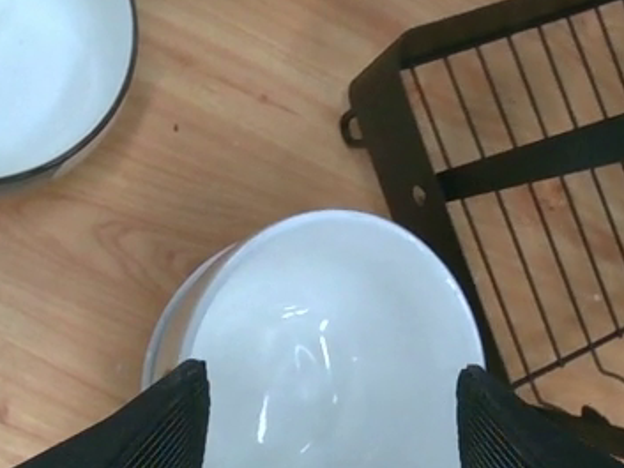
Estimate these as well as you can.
The white bowl located at <331, 357> and the spot at <326, 89>: which one is nearer to the camera? Use a full sentence. From the camera's viewpoint, the closer of the white bowl located at <331, 357> and the spot at <326, 89> is the white bowl located at <331, 357>.
Estimate the true distance between the white bowl located at <331, 357> and the spot at <32, 62>. Give it in metres. Use a full sentence. From the white bowl located at <331, 357> to the spot at <32, 62> it is 0.162 meters.
Depth to the spot at <32, 62>, please. Give it in metres. Use a full sentence. The distance from the camera to the spot at <32, 62> is 0.299 meters.
The spot at <531, 267> — depth? Give it in metres. Use a full sentence. Relative to the camera, the spot at <531, 267> sits at a depth of 0.368 meters.
